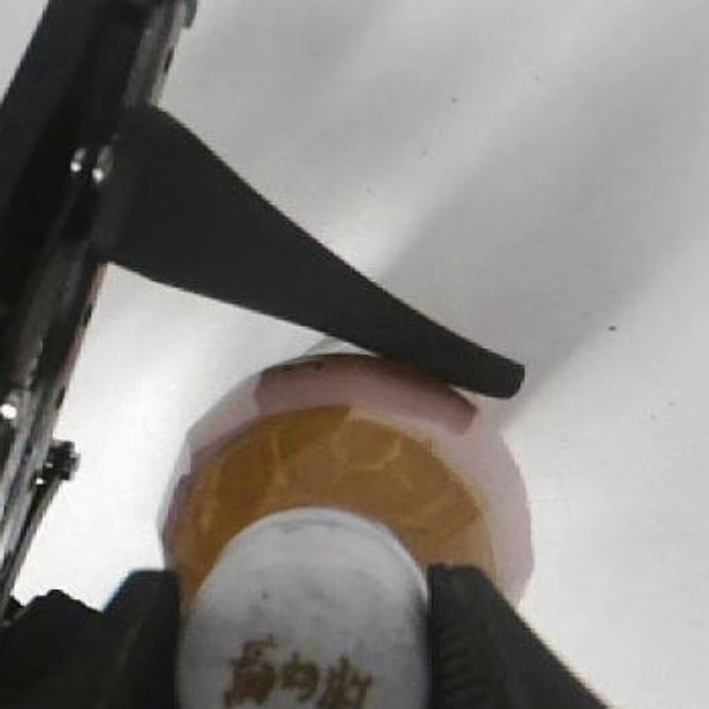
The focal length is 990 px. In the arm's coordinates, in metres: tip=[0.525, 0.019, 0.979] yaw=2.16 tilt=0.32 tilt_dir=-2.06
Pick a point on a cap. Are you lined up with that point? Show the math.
Cap: at (300, 677)
Where the gripper would land: (307, 642)
Offset right in the picture ~ 0.001 m
Offset up in the picture ~ 0.002 m
Picture right, in the arm's axes = (cos(yaw), sin(yaw)) = (cos(2.16), sin(2.16)) = (-0.556, 0.831)
Picture up, in the arm's axes = (-sin(yaw), cos(yaw)) = (-0.831, -0.556)
Move = offset right * picture right + offset up * picture up = 0.001 * (-0.556, 0.831) + 0.002 * (-0.831, -0.556) = (-0.002, 0.000) m
New position = tip + move = (0.525, 0.019) + (-0.002, 0.000) = (0.523, 0.019) m
Distance to move = sqrt((-0.002)**2 + 0.000**2) = 0.002 m
Lined up (within 0.02 m)? 0.002 < 0.02, so yes
